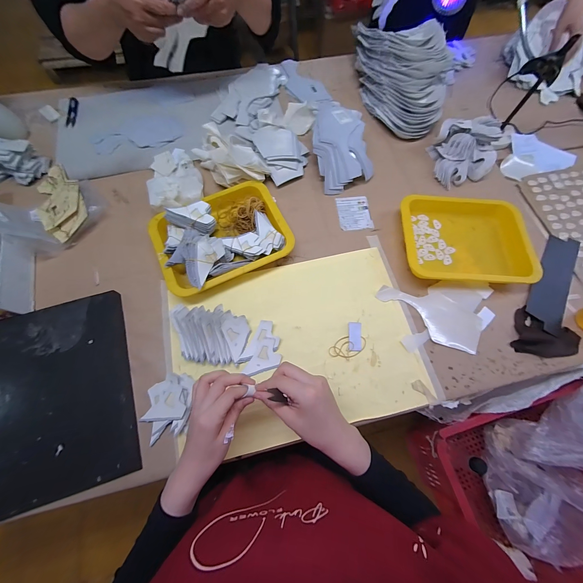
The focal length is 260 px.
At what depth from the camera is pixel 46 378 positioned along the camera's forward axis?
0.414 meters

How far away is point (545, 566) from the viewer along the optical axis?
635mm

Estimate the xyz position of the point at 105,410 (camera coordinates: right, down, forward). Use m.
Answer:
(-0.294, 0.189, 0.407)

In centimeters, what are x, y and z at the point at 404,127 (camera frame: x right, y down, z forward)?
(28.3, -40.9, 64.3)

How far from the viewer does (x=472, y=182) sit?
23.59 inches

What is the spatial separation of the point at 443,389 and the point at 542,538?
595 mm

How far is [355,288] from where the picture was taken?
0.513 metres

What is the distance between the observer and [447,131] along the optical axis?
583 mm

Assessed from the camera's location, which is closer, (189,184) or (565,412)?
(189,184)

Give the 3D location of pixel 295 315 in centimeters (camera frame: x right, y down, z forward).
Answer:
(0.8, 4.7, 49.4)

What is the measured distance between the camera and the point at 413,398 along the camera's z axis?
44.7 cm

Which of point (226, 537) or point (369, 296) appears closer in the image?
point (226, 537)

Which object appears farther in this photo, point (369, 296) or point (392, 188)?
point (392, 188)

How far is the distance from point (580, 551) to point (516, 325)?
0.635m

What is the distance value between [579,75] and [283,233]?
1.027 meters

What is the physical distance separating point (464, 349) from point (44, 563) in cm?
151.4

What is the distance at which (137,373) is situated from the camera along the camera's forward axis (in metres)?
0.444

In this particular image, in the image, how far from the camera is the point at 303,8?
1.854 m

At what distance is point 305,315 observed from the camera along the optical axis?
0.497 meters

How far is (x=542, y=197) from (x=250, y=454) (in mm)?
874

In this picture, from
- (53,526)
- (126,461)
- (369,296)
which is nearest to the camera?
(126,461)

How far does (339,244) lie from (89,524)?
135.5 centimetres

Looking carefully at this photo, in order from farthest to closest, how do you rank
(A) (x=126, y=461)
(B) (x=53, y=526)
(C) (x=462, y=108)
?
(B) (x=53, y=526) → (C) (x=462, y=108) → (A) (x=126, y=461)
